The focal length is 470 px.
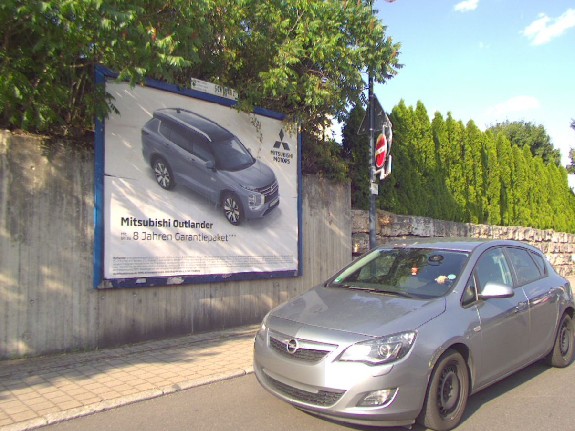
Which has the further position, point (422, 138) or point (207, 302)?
point (422, 138)

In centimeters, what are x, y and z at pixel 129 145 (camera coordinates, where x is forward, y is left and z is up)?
(628, 211, 89)

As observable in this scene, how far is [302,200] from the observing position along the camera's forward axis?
340 inches

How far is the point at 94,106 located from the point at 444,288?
4438 millimetres

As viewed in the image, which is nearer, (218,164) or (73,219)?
(73,219)

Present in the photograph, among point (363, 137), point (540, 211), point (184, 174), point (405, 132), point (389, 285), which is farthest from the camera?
point (540, 211)

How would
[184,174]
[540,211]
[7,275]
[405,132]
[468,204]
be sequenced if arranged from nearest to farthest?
[7,275] → [184,174] → [405,132] → [468,204] → [540,211]

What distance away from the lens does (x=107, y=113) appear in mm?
6038

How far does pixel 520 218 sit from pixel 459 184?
509 centimetres

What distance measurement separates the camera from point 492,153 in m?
16.2

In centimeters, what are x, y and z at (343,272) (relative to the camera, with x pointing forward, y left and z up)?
(514, -61, -60)

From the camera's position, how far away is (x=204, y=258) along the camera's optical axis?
7043mm

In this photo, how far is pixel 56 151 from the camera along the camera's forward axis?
5783mm

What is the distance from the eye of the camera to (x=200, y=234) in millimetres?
6977

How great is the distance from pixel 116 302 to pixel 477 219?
38.4ft

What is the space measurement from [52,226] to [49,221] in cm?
7

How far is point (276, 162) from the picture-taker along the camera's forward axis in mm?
8155

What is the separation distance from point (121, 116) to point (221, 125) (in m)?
1.64

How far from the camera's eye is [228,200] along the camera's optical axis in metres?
7.37

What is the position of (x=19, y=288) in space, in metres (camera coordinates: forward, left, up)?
(5.50, 3.19, -0.83)

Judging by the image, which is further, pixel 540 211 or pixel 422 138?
pixel 540 211

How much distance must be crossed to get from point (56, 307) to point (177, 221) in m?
1.89

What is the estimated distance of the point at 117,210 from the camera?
6.12 m
